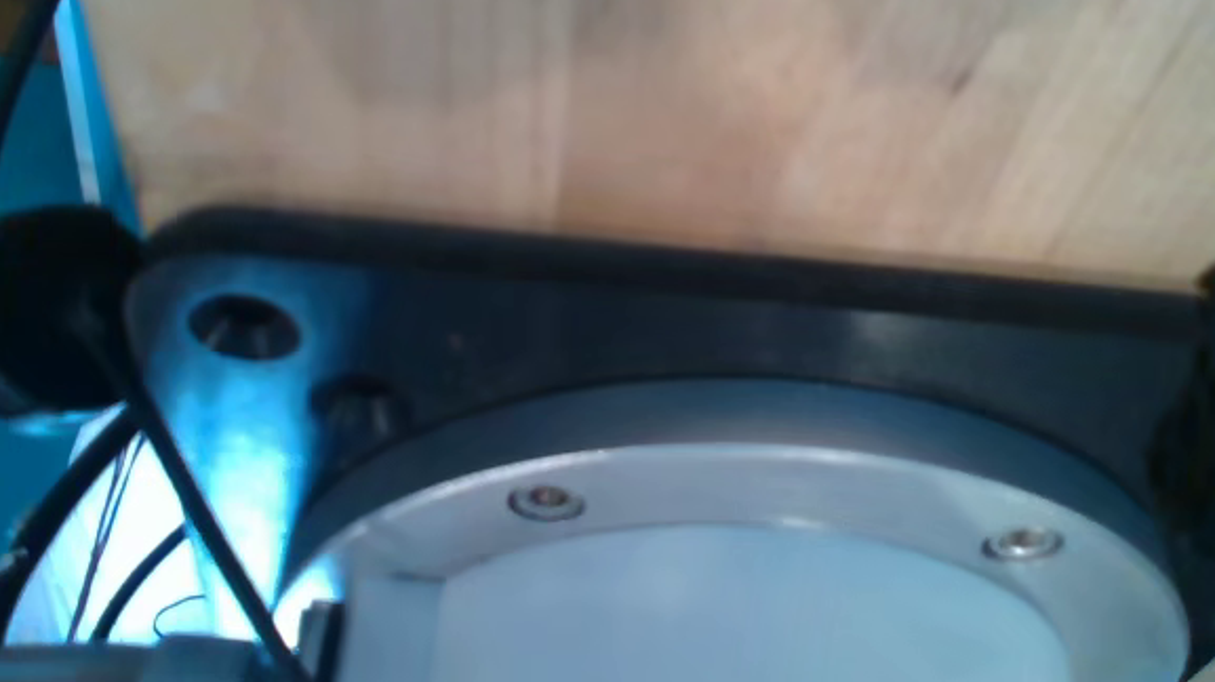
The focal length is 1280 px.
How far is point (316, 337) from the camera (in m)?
0.14
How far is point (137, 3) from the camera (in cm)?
11.3
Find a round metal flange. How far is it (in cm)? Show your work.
Pixel: (944, 483)
Endpoints: (348, 480), (1160, 571)
Apparent span = √((1160 - 348)² + (571 - 480)²) = 817 px
Real span ≈ 9.4 cm
Depth = focal length × real span / apparent span = 1280 × 9.4 / 817 = 14.7 cm
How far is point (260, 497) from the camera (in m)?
0.17
